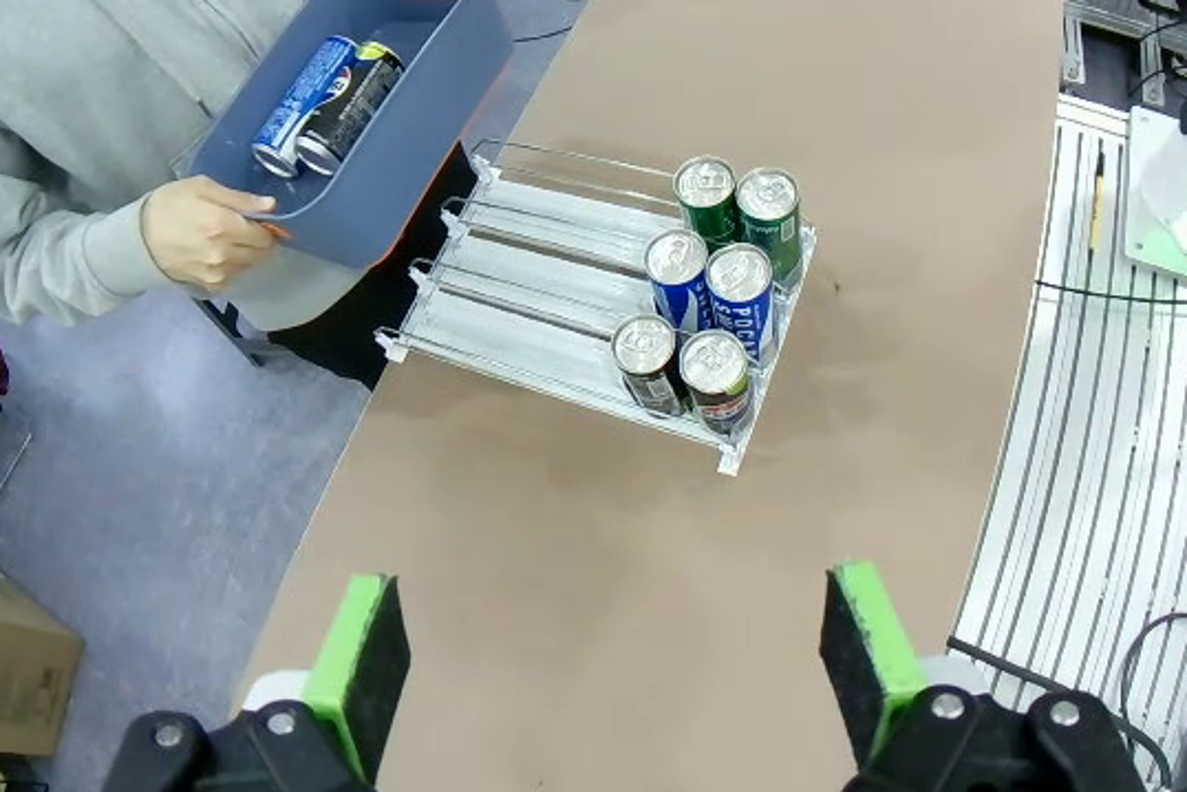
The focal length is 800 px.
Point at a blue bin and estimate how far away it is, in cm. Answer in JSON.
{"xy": [424, 1], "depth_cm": 69.0}
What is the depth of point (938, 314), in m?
0.705
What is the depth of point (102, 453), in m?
1.942
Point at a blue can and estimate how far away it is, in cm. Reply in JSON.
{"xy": [674, 259], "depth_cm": 62.1}
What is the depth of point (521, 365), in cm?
76.4
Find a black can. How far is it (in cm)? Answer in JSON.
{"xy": [336, 126], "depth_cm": 61.6}
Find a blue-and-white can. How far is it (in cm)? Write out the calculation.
Position in the image: (738, 270)
Edges: (713, 306), (773, 301)
Apparent size = √((773 - 713)² + (306 - 301)²) = 60 px
Physical size ≈ 4.9 cm
Distance = focal length × physical size / apparent size = 800 × 4.9 / 60 = 65.3 cm
